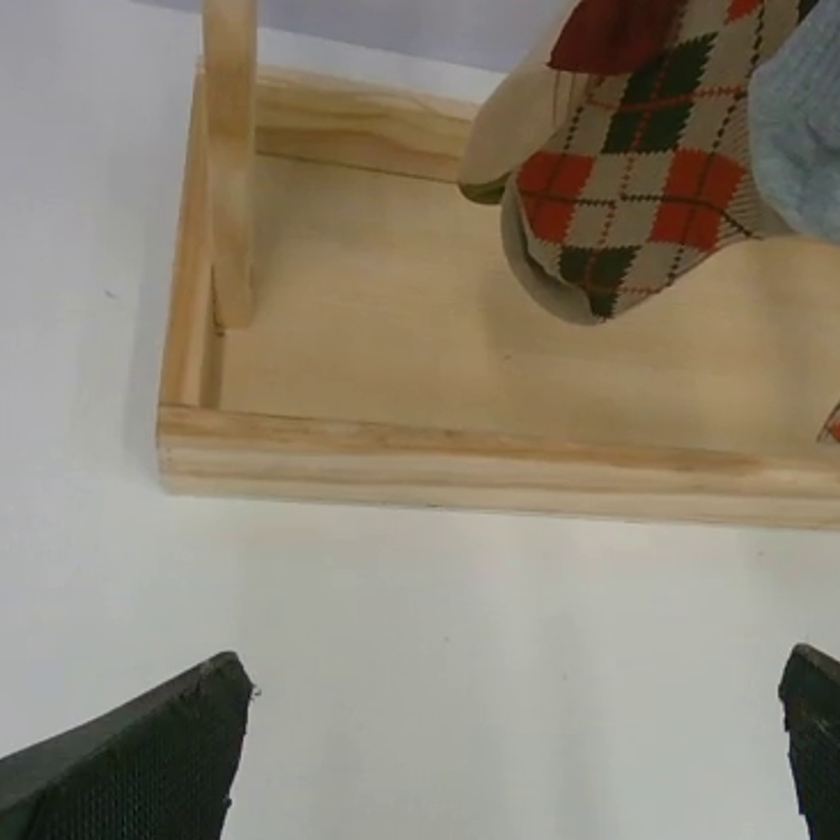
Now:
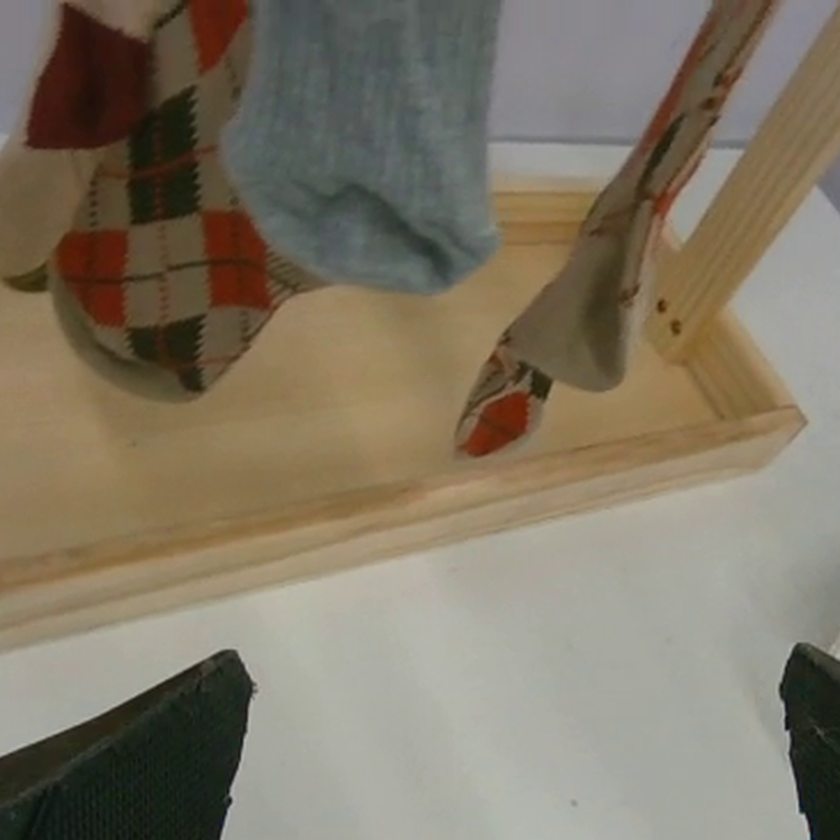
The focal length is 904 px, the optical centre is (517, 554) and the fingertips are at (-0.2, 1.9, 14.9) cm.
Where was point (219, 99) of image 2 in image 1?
[738, 47]
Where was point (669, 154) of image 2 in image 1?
out of view
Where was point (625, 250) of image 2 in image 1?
out of view
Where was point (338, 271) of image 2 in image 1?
[813, 222]
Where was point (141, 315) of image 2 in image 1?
[580, 236]
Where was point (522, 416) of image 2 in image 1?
out of view
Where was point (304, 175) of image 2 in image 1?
[821, 123]
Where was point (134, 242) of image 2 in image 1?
[598, 168]
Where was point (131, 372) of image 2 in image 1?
[548, 289]
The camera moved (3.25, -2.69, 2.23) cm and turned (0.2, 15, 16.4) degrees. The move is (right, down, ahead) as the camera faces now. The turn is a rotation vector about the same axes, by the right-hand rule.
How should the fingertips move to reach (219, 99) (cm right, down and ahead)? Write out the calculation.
Match in image 1: (738, 47)
Lens distortion: small
Without the rotation = (738, 47) rotated by (-0.2, -15, -16.4) degrees = (351, 47)
Disparity in x = 351 - 219 = 132 px
Pixels from centre = 351 - 517 = -166 px
Depth = (focal length · move right - pixels from centre · move ahead) / disparity = (904 · 3.25 - (-166) · 2.23) / 132 = (2938 - (-370.18)) / 132 = 3308.18 / 132 = 25.1 cm
Right of the camera ≈ -8.4 cm
Down from the camera ≈ -12.8 cm
From the fingertips = (right, down, depth) - fingertips = (-8.4, -12.8, 25.1) - (-0.2, 1.9, 14.9) = (-8.2, -14.7, 10.2) cm
Would the fingertips close on that exact spot? no
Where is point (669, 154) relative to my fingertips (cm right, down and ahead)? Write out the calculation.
Match in image 1: out of view, so can't triangulate
Depth by eye ≈ 22.4 cm
Right of the camera = (x - centre x) · depth / focal length = (669 - 517) · 22.4 / 904 = 3.8 cm
Down from the camera = (y - centre y) · depth / focal length = (154 - 554) · 22.4 / 904 = -9.9 cm
From the fingertips = (right, down, depth) - fingertips = (3.8, -9.9, 22.4) - (-0.2, 1.9, 14.9) = (4.0, -11.8, 7.5) cm
Would the fingertips close on that exact spot? no
